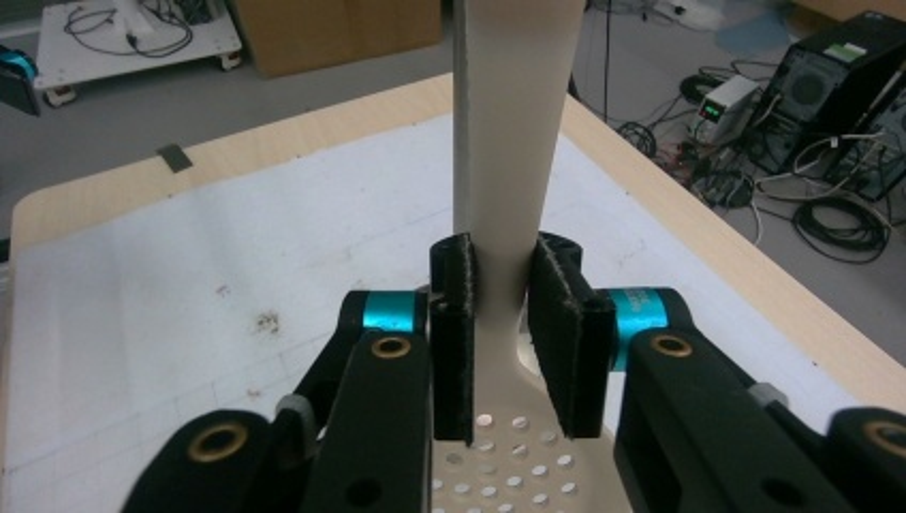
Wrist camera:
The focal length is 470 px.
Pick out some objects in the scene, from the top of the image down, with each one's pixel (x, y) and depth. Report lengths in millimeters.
- cardboard box: [283, 37]; 1668 mm
- white wheeled platform: [63, 63]; 1633 mm
- black computer tower: [828, 82]; 1218 mm
- black cable: [693, 88]; 1754 mm
- white power supply box: [721, 112]; 1418 mm
- black cable: [635, 133]; 1579 mm
- black tape piece: [172, 154]; 495 mm
- black cable: [868, 231]; 1290 mm

